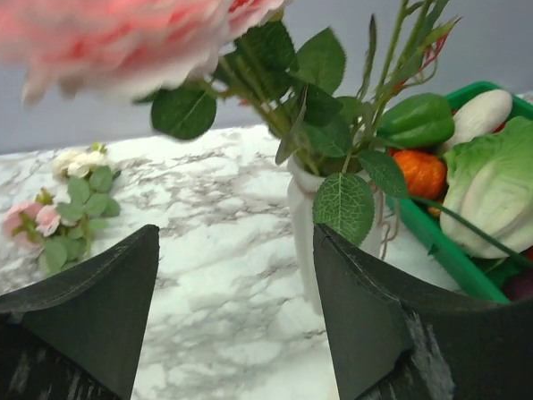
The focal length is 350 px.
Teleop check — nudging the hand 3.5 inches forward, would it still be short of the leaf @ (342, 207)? No
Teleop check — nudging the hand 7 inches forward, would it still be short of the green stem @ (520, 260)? No
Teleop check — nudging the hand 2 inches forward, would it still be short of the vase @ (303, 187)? Yes
